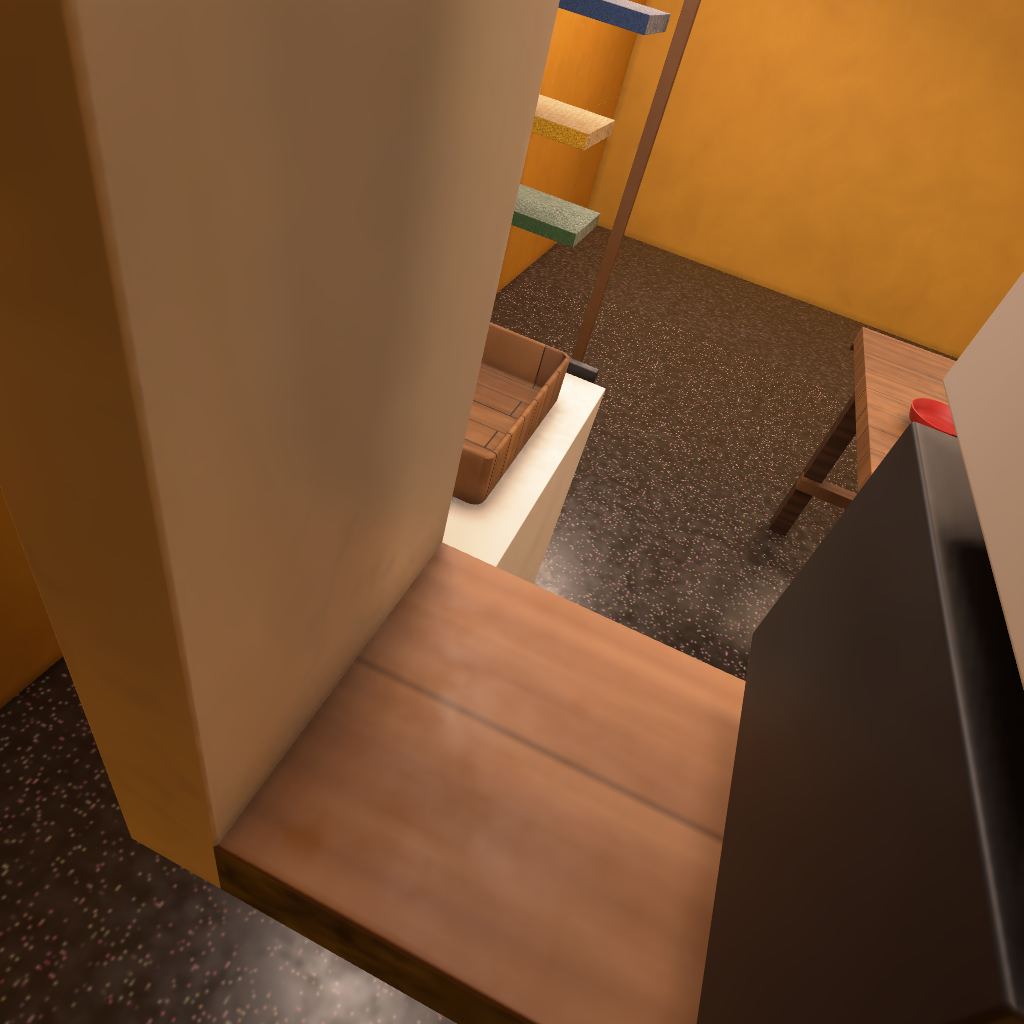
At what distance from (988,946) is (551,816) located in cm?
24.8

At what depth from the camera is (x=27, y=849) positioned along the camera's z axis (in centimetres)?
140.3

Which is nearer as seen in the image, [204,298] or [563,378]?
[204,298]

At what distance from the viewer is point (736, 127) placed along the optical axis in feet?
14.71

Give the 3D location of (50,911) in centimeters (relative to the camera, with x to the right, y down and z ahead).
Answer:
(-91.7, 79.4, 133.5)

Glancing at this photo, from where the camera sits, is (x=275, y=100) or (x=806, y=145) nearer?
(x=275, y=100)

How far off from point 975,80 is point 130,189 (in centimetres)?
530.7

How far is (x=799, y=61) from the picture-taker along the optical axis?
4168 millimetres

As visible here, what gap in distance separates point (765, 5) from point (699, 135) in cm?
76.1

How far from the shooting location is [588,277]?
4363 millimetres

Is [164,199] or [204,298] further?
[204,298]

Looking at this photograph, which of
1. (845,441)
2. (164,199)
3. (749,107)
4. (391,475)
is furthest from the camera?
(749,107)

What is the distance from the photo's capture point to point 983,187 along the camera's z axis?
13.732 feet

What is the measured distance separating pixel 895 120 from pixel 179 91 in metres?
5.26

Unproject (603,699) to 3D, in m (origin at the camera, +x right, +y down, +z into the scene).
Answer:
(0.057, 0.118, 0.422)

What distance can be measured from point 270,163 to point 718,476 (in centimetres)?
300.6

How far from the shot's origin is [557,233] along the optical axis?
2406 millimetres

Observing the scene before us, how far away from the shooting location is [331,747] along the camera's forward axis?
0.36 m

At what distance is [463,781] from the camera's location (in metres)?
0.36

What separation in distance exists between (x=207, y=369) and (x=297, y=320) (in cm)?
3.7

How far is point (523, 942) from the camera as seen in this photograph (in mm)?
313

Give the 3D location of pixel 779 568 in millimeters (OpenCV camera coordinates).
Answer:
(1043, 220, 2621)

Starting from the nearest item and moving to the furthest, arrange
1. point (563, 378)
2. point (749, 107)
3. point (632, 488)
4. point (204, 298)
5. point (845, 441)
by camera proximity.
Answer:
point (204, 298), point (563, 378), point (845, 441), point (632, 488), point (749, 107)
